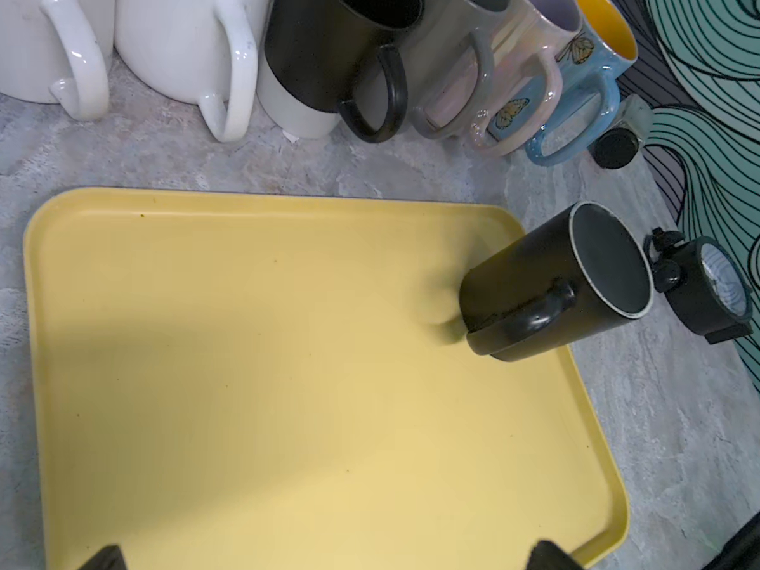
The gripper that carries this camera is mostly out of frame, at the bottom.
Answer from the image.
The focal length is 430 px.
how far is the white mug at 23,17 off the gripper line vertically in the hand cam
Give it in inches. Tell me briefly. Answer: 4.5 inches up in the wrist view.
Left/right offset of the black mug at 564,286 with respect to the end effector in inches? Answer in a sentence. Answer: It's 5.9 inches to the right.
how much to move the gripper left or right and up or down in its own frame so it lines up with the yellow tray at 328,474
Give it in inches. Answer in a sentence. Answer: You'd move 0.1 inches to the right and 3.9 inches down.
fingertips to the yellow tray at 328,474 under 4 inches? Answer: no
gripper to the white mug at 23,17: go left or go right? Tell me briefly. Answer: My answer: left.
